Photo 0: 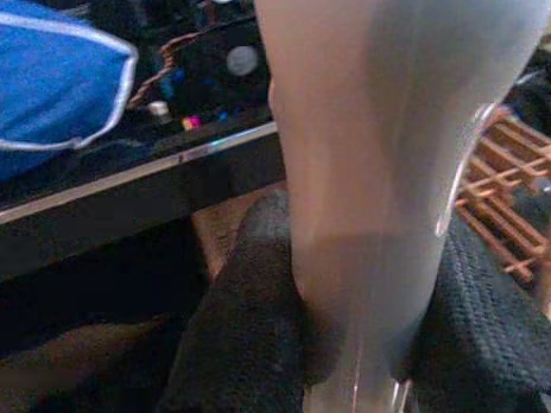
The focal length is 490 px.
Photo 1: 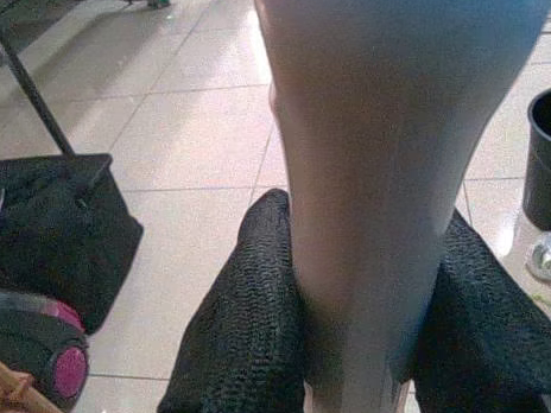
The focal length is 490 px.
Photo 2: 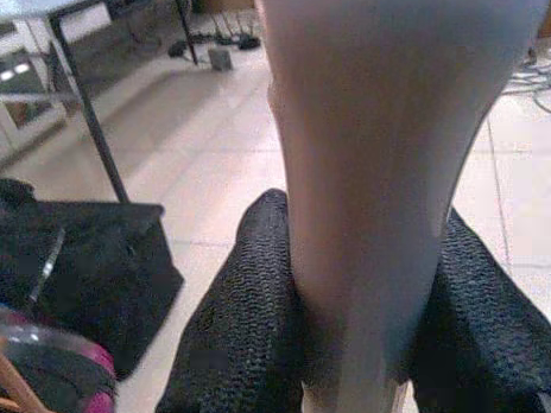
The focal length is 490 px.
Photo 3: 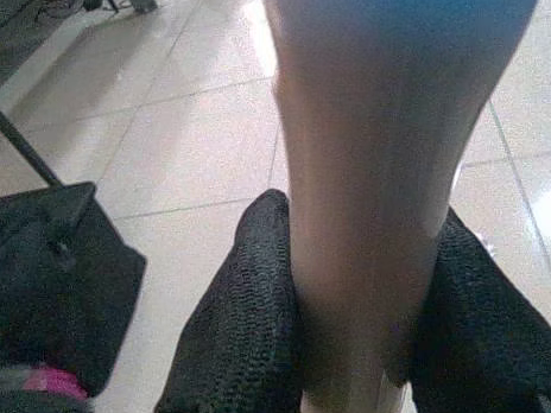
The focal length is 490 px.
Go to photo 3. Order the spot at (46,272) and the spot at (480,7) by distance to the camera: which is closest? spot at (480,7)
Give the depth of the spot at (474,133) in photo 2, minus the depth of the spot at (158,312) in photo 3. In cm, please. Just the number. -92.1
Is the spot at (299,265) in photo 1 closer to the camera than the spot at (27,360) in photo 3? Yes.
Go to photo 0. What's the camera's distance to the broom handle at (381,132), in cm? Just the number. 5.6
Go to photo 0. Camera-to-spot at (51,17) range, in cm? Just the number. 46.6
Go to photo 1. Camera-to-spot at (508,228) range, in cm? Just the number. 101.6
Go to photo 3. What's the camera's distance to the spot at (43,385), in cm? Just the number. 78.0
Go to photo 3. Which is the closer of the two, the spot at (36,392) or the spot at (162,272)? spot at (36,392)
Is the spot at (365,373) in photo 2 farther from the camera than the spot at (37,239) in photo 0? No.
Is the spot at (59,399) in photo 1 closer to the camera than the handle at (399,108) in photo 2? No.
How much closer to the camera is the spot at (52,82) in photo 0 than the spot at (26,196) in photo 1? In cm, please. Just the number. 51.1
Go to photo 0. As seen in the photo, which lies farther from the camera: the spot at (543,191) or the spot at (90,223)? spot at (543,191)
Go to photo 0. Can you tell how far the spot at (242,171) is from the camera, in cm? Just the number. 45.9
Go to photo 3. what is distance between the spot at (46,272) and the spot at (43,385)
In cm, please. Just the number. 17.0
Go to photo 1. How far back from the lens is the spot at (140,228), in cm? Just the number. 124.3
